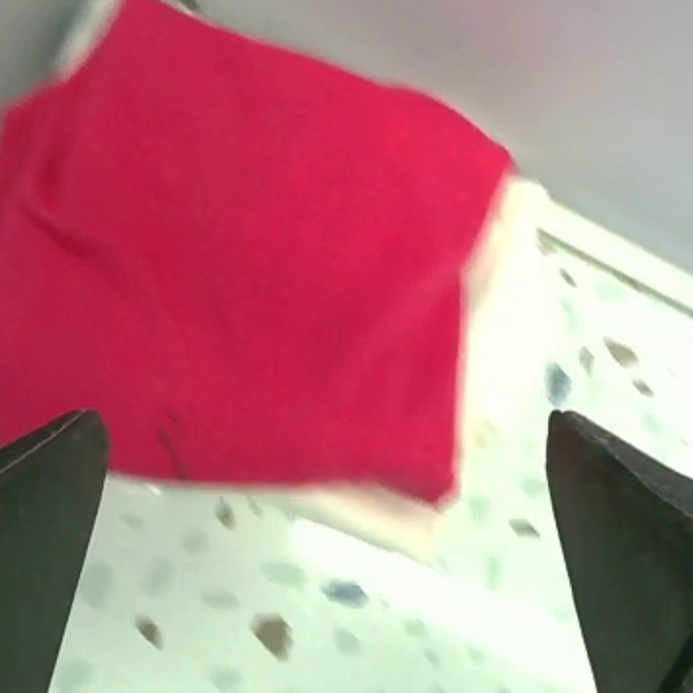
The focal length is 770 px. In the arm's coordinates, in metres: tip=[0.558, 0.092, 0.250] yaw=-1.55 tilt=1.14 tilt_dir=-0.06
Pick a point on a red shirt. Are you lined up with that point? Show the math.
Red shirt: at (216, 277)
Spot straight below the gripper: (258, 483)
Error right in the image: about -0.023 m
Error up in the image: about 0.089 m
Image right, in the arm's axes = (cos(yaw), sin(yaw)) = (cos(-1.55), sin(-1.55)) = (0.021, -1.000)
Image up, in the arm's axes = (-sin(yaw), cos(yaw)) = (1.000, 0.021)
Move = error right * image right + error up * image up = -0.023 * (0.021, -1.000) + 0.089 * (1.000, 0.021) = (0.089, 0.025) m
Target = tip + move = (0.558, 0.092) + (0.089, 0.025) = (0.647, 0.117) m
Distance to move = sqrt(0.089^2 + 0.025^2) = 0.092 m
Lined up (within 0.02 m)? 0.092 >= 0.02, so no
